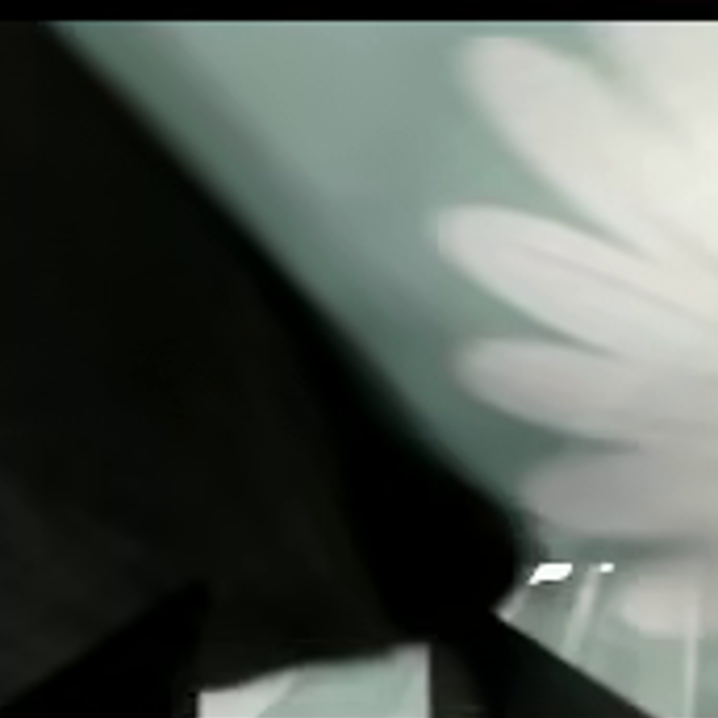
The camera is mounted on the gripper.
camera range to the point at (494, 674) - 15.0 cm
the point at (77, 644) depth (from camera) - 23.0 cm
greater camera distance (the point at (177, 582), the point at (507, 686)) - the point at (177, 582)
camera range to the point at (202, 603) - 18.2 cm
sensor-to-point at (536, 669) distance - 14.8 cm
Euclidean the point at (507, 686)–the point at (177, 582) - 9.1 cm
